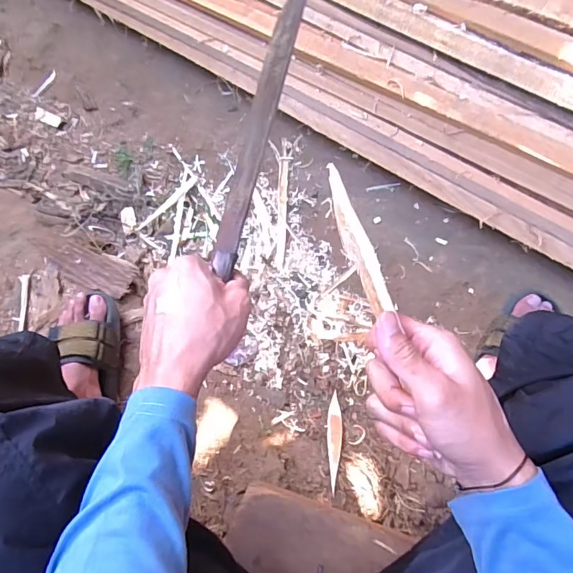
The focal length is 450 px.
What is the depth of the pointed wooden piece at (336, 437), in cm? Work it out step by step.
Endpoints: (334, 390), (334, 495)
Physical size ≈ 17.8 cm
Apparent size = 495 − 390 = 105 px
Distance from the camera = focal length × physical size ÷ apparent size = 450 × 17.8 ÷ 105 = 76.3 cm
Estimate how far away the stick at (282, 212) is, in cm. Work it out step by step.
Endpoints: (285, 140), (280, 270)
Physical size ≈ 25.1 cm
Apparent size = √((285 − 280)² + (270 − 140)²) = 130 px
Distance from the camera = focal length × physical size ÷ apparent size = 450 × 25.1 ÷ 130 = 86.9 cm
